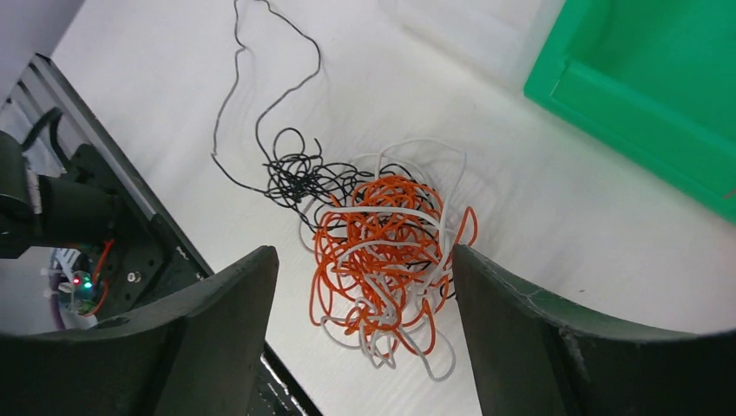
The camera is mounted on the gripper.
After going 3 centimetres forward, am I still short of the green bin @ (625, 96)? Reply YES or NO.
YES
Which way should the end effector shift to line up with the green bin @ (625, 96), left or right?
Right
